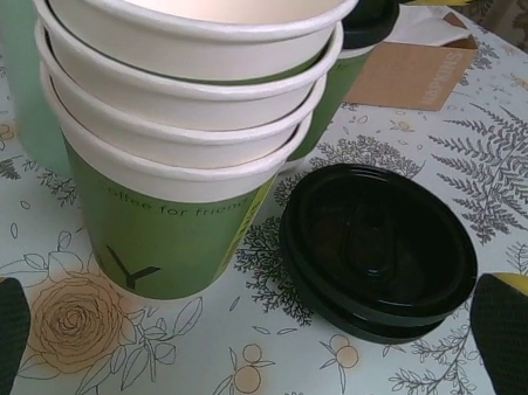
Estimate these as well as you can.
The approach-axis offset between the TCP and the loose lid at column 375, row 248 is 108mm.
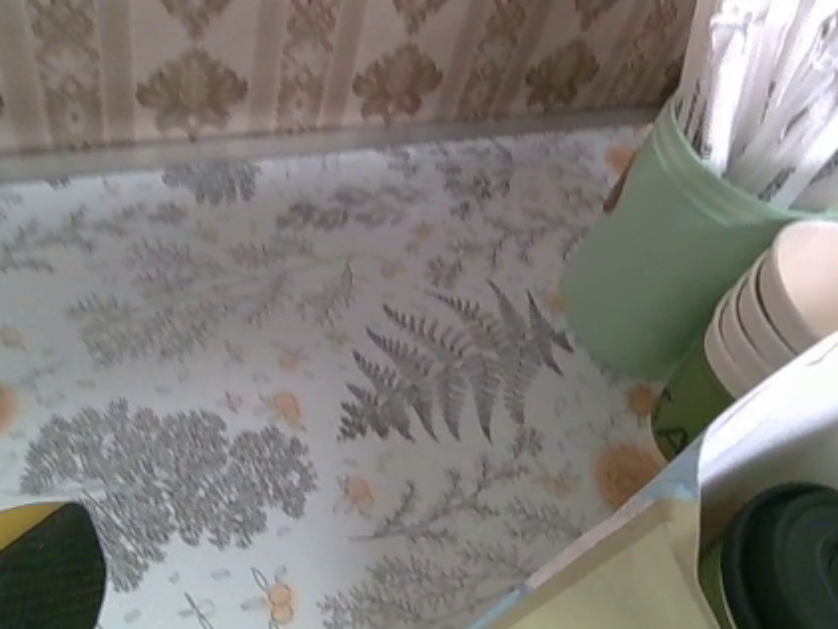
The approach-axis offset between the TCP and the round black plastic lid at column 813, row 570 is 133mm.
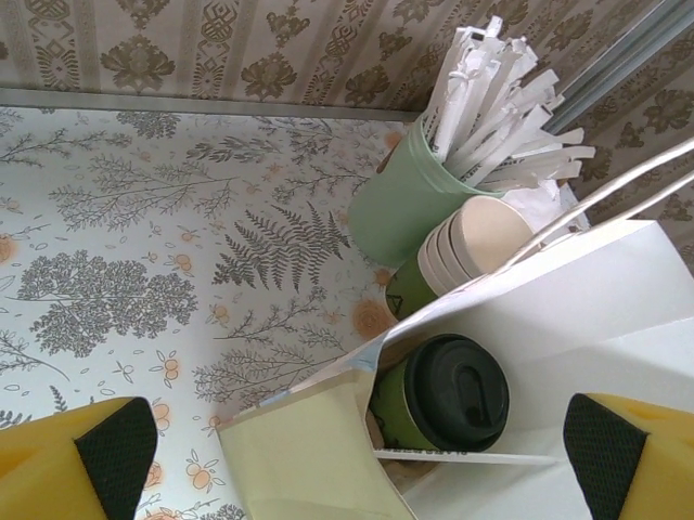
The approach-axis offset between the TCP and the bag at column 607, row 282 is 162mm.
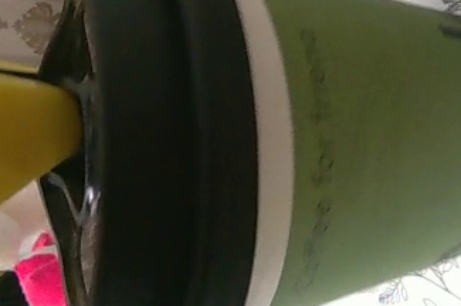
The approach-axis offset between the TCP and the coffee cup at column 403, row 153 is 19mm.
